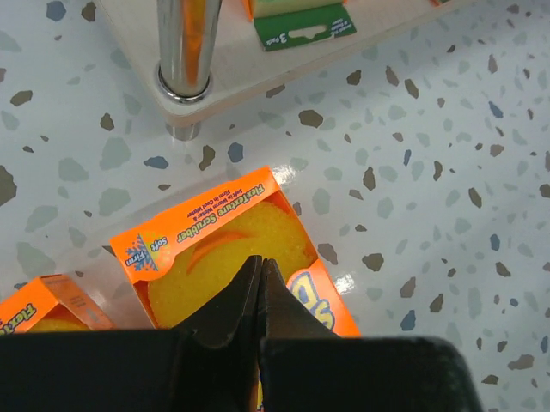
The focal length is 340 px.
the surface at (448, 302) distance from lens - 28 cm
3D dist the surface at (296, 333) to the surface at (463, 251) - 31 cm
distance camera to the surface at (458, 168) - 31 cm
